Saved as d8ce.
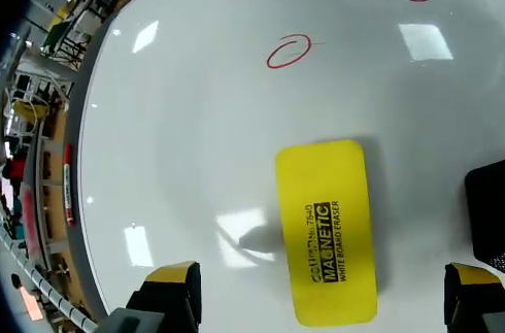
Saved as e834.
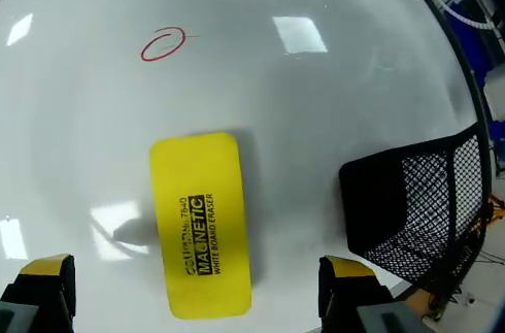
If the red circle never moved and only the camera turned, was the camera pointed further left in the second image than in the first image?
No
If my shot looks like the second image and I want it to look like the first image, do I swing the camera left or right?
Left
